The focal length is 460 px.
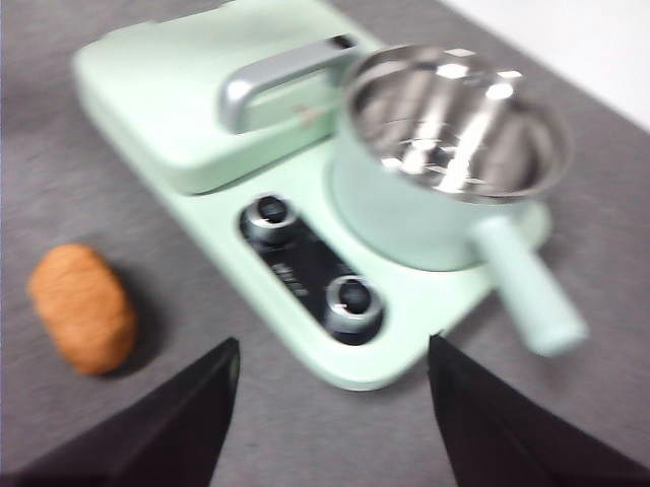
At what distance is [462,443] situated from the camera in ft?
0.322

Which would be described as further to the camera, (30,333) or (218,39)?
(218,39)

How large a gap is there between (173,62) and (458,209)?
10.30 inches

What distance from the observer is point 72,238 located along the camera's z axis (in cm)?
36.6

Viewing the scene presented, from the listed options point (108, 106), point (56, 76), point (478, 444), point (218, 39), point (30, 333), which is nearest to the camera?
point (478, 444)

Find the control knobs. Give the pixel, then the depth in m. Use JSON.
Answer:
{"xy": [352, 300], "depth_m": 0.293}

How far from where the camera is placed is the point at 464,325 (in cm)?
38.5

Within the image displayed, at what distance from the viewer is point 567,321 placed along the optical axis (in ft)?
0.824

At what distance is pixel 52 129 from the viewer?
0.428m

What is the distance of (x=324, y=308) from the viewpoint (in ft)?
0.996

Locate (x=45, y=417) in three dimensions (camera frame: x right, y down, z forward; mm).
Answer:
(-182, 111, 291)

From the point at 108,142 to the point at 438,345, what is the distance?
413 millimetres

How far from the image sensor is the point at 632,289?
1.444 ft

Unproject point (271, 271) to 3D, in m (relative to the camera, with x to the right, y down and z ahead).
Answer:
(-0.042, 0.020, 0.314)

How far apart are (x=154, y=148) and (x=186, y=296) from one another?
113 mm

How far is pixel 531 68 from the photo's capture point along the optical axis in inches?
25.80

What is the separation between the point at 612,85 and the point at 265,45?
0.492 meters

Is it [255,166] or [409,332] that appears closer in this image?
[409,332]
